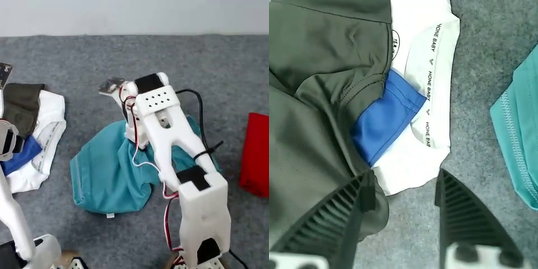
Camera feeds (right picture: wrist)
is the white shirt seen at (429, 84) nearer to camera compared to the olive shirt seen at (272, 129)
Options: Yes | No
No
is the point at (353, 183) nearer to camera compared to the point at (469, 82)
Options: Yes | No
Yes
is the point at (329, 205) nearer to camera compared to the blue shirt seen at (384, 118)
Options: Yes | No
Yes
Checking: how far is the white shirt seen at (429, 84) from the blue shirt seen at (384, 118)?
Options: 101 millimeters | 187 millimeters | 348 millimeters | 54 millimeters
54 millimeters
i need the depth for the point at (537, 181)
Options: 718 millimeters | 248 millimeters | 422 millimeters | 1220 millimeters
248 millimeters
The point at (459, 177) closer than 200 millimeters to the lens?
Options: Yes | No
No
